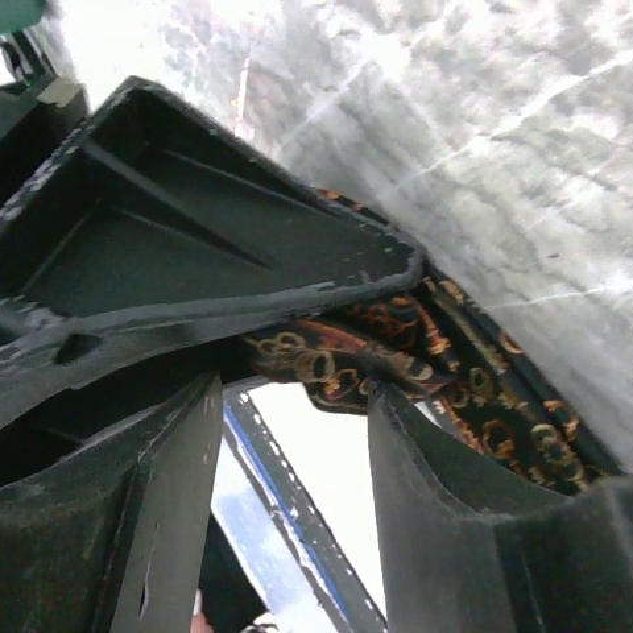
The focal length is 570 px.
Euclidean distance to the cloth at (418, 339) from fingertips = 3 cm
